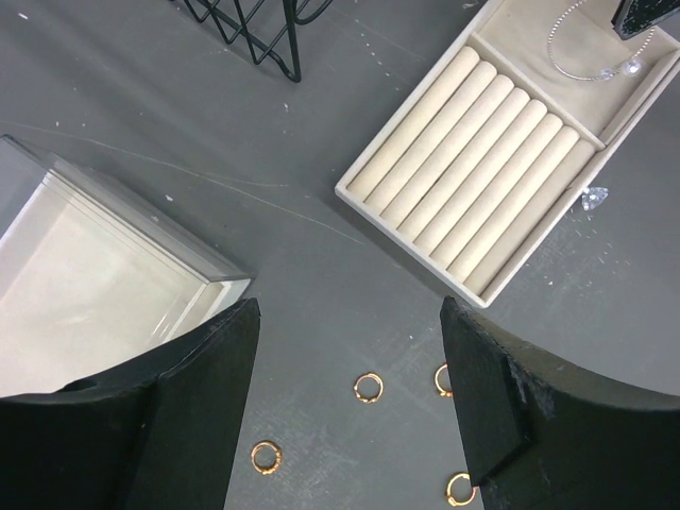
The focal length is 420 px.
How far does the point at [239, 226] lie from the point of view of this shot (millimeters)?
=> 315 millimeters.
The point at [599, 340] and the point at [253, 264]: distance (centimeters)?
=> 26.5 centimeters.
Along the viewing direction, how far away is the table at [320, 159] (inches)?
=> 12.4 inches.
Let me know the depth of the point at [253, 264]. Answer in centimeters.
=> 31.4 centimeters.
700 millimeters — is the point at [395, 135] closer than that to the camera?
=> Yep.
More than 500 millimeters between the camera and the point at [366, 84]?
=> Nope.
